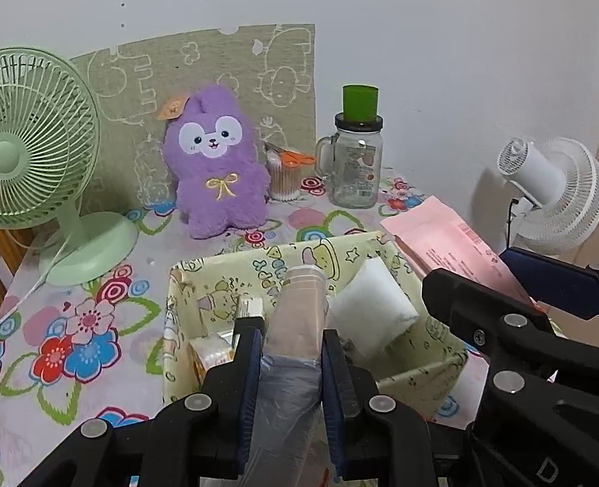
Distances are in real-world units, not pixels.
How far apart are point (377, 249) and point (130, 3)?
0.483m

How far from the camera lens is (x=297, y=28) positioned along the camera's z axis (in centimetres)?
47.0

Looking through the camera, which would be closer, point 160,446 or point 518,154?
point 160,446

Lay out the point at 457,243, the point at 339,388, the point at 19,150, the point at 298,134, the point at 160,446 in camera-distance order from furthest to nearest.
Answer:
1. the point at 298,134
2. the point at 19,150
3. the point at 457,243
4. the point at 339,388
5. the point at 160,446

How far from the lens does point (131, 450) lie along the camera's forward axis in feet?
0.205

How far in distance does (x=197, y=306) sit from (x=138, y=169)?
0.339 meters

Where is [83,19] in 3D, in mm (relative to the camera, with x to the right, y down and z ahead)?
(-316, -338, 350)

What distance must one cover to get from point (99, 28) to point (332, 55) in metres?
0.379

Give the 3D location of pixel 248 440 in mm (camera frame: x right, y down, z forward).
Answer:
(-13, 50, 77)

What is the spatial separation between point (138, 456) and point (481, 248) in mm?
143

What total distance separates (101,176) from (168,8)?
296 millimetres

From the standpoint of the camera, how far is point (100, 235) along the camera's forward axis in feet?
1.469

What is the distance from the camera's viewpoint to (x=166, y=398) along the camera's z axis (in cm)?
17.3

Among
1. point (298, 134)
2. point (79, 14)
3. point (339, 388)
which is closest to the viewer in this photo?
point (339, 388)

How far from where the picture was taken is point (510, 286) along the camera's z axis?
12.2 cm

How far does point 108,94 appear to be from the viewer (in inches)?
17.09

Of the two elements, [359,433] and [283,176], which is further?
[283,176]

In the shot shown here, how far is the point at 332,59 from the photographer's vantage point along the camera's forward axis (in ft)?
1.693

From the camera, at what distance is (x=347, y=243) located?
0.303 metres

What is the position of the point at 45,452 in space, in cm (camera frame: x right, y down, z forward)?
(-23.1, 19.2, 20.4)

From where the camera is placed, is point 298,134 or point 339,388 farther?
point 298,134

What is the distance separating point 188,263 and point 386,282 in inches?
6.42

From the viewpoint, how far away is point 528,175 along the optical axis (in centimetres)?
58.0
